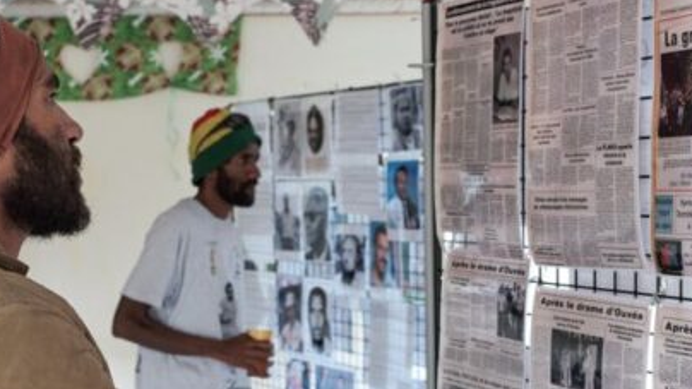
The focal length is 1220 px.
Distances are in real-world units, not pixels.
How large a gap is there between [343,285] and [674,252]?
8.87 ft

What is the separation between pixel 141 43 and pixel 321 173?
3034mm

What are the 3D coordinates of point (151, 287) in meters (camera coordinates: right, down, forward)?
(-0.51, 0.24, 3.21)

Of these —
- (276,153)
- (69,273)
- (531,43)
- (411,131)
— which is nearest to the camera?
(531,43)

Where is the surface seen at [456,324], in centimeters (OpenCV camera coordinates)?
(18, 21, 199)

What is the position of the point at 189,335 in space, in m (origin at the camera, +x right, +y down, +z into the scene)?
(-0.41, 0.37, 3.21)

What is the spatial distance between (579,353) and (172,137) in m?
5.75

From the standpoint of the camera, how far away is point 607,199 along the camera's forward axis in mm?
1569

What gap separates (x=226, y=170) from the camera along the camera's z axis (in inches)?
135

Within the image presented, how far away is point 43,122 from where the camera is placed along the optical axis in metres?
1.52

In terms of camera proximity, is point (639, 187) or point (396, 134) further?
point (396, 134)

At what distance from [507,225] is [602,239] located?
0.28 m

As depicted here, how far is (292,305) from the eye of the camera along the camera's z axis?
4.38m

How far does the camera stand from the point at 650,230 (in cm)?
149

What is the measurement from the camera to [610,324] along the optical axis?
1.58 metres

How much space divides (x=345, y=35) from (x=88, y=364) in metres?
6.04

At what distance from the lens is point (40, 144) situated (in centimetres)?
151

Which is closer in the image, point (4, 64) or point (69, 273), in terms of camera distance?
point (4, 64)

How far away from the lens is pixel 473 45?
1926 millimetres

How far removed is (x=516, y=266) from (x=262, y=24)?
5.49 m

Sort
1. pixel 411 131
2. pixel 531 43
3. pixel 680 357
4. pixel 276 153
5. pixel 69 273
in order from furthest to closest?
pixel 69 273 → pixel 276 153 → pixel 411 131 → pixel 531 43 → pixel 680 357

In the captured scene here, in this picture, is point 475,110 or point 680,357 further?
point 475,110

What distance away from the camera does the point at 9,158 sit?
1.49 m
